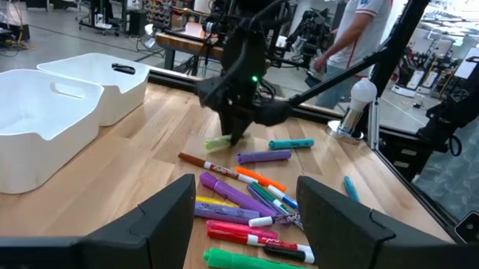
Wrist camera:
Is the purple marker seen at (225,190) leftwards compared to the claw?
Yep
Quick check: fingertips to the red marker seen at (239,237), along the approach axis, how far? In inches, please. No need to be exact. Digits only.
5
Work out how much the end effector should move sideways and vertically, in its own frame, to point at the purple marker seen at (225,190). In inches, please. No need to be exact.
left: 1 / down: 5
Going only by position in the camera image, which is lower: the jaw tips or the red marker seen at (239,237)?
The red marker seen at (239,237)
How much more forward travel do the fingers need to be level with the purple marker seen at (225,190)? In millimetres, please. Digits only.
218
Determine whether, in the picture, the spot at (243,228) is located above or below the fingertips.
Below
